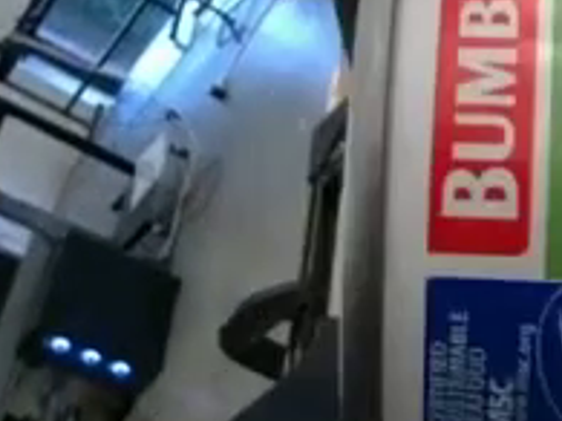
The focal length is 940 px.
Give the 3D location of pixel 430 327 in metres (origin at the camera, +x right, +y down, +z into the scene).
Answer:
(0.012, 0.009, 0.075)

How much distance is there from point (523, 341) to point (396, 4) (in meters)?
0.03

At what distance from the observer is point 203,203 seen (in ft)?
13.49

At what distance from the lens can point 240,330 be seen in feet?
2.34

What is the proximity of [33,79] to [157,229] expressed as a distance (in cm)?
85.0

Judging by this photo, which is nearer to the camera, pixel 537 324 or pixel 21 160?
pixel 537 324

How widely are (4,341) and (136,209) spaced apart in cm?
88.7

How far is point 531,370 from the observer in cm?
7.3

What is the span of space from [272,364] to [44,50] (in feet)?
12.66

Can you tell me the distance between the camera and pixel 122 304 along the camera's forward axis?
383.6cm

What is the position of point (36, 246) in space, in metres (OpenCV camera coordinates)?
(-0.971, 0.146, 3.975)

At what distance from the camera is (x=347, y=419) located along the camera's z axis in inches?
3.12

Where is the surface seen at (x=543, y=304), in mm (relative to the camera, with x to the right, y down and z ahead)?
(21, 7, 72)

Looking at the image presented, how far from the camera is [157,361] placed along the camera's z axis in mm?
3753

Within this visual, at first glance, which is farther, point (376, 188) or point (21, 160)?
point (21, 160)

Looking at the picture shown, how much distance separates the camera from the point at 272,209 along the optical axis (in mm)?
3312

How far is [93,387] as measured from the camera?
3.75 meters

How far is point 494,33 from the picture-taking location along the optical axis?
0.08 meters
